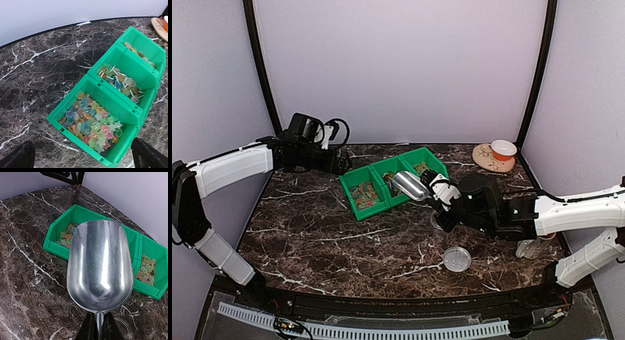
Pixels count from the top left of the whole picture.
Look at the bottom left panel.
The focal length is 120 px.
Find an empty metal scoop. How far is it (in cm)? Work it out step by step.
Pixel: (100, 270)
Endpoints: (66, 280), (133, 280)
Apparent size = 133 - 66 = 67 px
True size ≈ 5.7 cm
Depth = focal length * true size / apparent size = 120 * 5.7 / 67 = 10.2 cm
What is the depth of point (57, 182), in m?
0.64
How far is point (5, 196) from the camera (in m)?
0.45
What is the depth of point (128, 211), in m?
0.61
